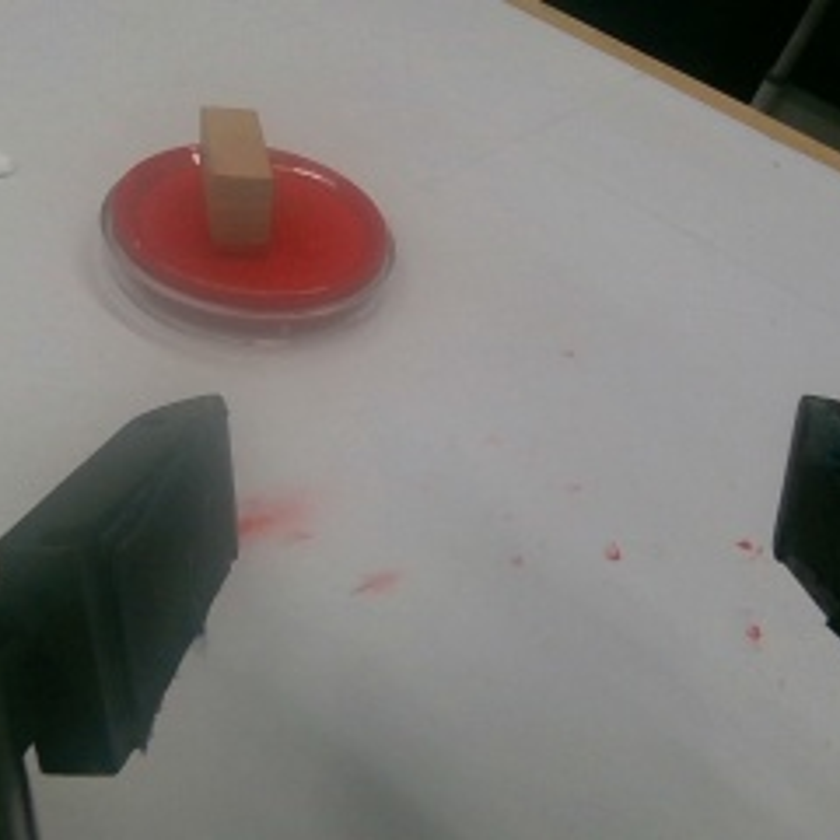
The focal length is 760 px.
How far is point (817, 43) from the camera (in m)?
1.436
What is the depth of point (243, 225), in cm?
19.4
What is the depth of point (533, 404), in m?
0.212
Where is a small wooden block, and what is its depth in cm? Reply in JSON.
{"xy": [236, 169], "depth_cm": 18.5}
